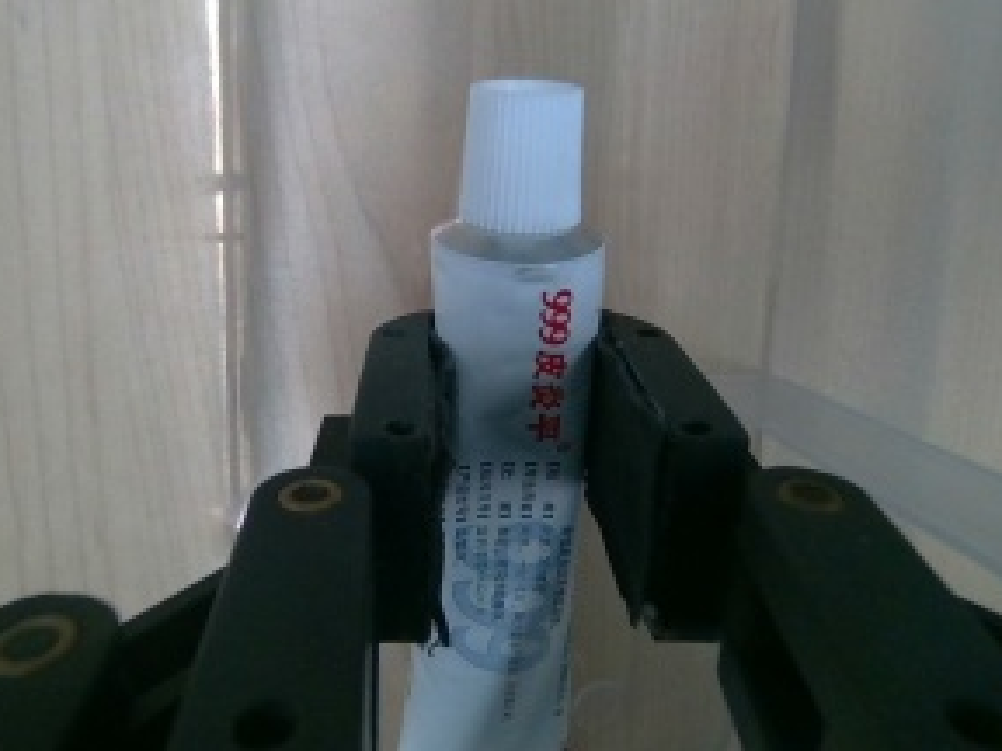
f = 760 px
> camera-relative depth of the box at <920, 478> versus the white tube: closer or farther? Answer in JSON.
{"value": "farther"}
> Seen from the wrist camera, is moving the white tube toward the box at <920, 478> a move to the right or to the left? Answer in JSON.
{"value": "right"}
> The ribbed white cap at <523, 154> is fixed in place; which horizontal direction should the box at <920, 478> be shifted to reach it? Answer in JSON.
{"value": "left"}
